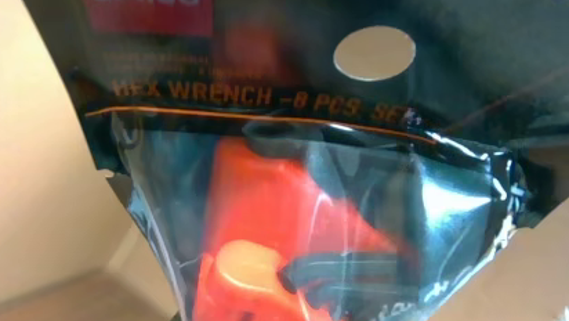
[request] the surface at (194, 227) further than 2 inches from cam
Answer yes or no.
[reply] yes
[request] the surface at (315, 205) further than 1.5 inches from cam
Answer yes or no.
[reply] yes
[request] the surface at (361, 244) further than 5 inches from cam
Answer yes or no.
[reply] no
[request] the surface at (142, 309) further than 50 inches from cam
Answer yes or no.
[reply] no
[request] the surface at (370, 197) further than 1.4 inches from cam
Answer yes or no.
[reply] yes
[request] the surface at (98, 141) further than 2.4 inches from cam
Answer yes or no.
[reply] yes
